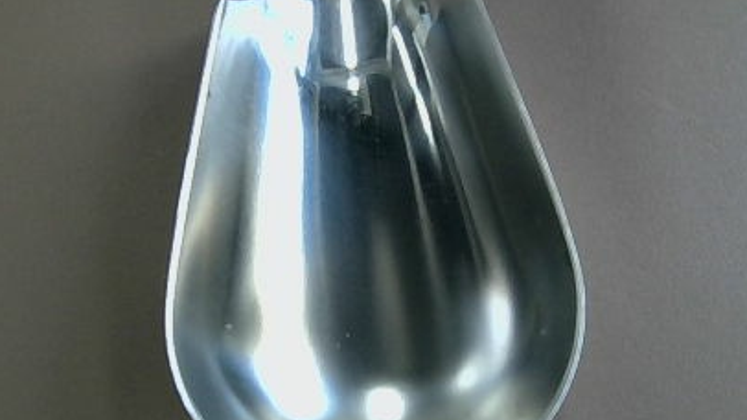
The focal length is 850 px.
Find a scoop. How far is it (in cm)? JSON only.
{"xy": [361, 163], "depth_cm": 22.9}
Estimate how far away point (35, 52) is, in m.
0.255
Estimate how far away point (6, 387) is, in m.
0.244
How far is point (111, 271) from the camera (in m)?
0.247
